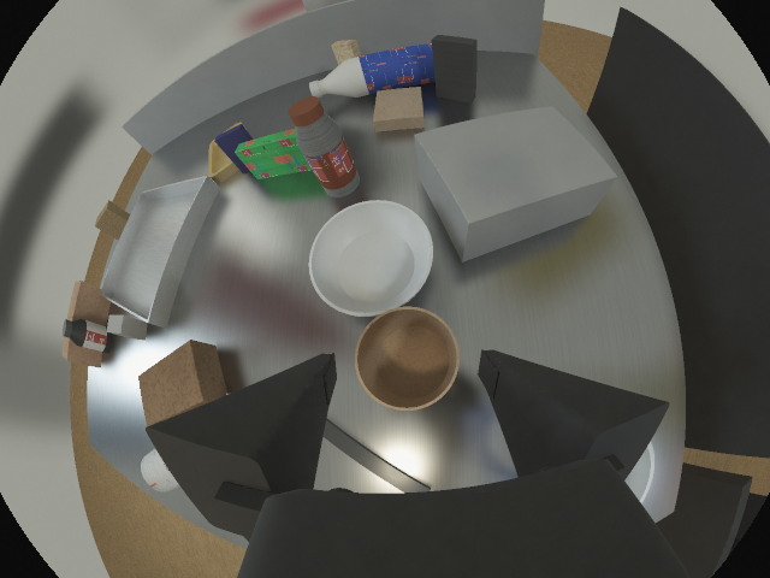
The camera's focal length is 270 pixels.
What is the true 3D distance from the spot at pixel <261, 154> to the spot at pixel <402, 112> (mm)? 184 millimetres
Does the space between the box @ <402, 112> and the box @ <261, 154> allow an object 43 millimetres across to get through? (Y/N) Y
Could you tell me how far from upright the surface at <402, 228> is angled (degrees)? 38 deg
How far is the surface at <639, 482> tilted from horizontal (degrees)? 89 deg
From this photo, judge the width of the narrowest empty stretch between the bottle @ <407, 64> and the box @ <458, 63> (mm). 6 millimetres
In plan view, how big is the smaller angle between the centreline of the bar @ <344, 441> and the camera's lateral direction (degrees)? 33 deg
